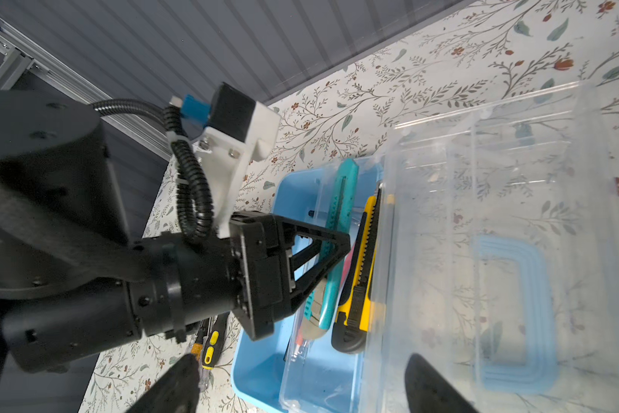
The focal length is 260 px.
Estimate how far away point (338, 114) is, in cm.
46.7
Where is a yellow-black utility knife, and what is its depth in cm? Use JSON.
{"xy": [349, 334], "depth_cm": 21.8}
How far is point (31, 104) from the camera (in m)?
0.10
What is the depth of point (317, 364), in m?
0.32
